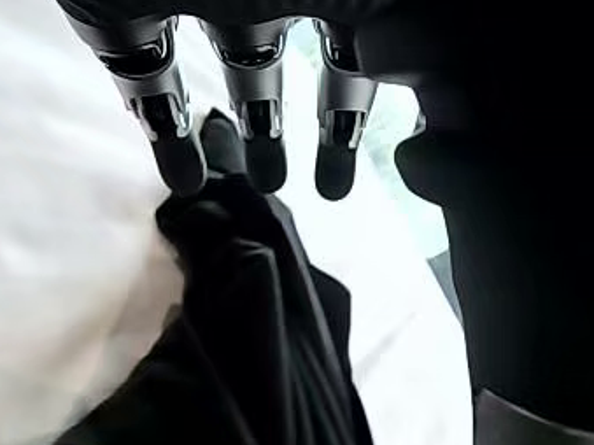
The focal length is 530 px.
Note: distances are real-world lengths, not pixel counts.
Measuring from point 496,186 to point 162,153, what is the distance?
0.12m

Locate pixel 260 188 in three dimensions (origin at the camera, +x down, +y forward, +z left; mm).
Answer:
(-11, 185, 13)

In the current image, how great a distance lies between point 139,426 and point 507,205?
154 millimetres

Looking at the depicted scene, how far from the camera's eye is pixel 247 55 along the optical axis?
0.15 m

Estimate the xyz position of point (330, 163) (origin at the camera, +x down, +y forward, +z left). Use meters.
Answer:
(-0.019, 0.180, -0.011)

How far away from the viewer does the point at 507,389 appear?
0.07 m

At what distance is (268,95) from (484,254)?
0.11 metres

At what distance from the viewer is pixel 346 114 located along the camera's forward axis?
163mm

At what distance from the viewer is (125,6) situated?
90mm

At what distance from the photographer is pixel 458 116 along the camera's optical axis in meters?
0.06

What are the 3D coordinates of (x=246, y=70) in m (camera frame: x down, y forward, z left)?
(-0.043, 0.159, 0.014)

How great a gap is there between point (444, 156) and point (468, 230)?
10 mm

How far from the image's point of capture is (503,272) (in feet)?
0.22

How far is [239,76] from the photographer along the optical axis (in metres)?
0.16

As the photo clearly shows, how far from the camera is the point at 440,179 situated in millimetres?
69

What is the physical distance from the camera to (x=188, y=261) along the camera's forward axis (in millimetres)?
265
